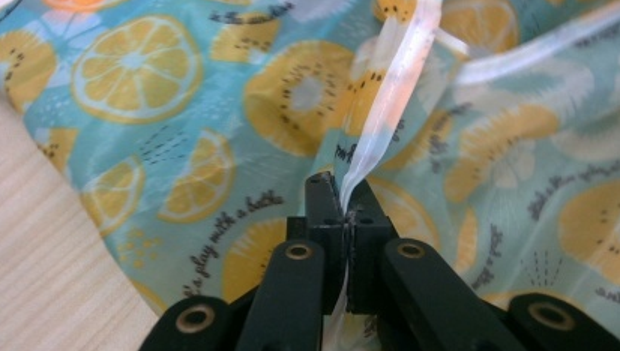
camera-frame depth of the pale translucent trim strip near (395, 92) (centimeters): 8.7
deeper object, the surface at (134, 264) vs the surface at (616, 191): surface at (616, 191)
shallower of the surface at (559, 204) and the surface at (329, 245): surface at (329, 245)
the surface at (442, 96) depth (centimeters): 10.0
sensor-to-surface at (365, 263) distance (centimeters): 7.6
